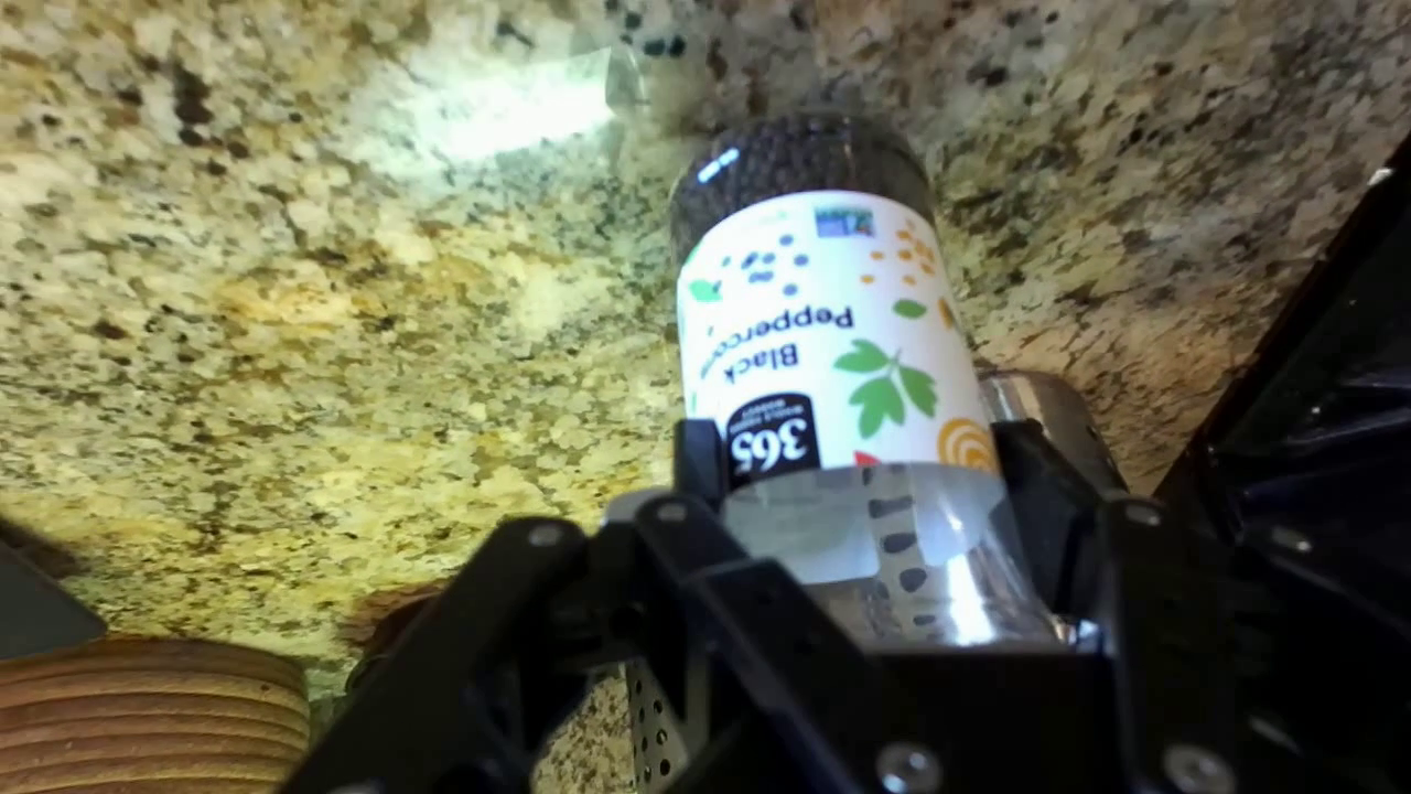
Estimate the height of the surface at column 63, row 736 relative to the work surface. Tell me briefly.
It's 49 mm up.

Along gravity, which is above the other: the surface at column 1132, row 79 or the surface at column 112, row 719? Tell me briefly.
It's the surface at column 112, row 719.

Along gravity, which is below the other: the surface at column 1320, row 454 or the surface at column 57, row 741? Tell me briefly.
It's the surface at column 1320, row 454.

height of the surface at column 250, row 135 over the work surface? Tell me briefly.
Its height is 0 mm.

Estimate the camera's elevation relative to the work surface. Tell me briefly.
The camera is at 177 mm.

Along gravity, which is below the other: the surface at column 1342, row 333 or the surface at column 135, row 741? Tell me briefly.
The surface at column 1342, row 333 is lower.

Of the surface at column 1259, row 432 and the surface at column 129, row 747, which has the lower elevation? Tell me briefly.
The surface at column 1259, row 432 is lower.

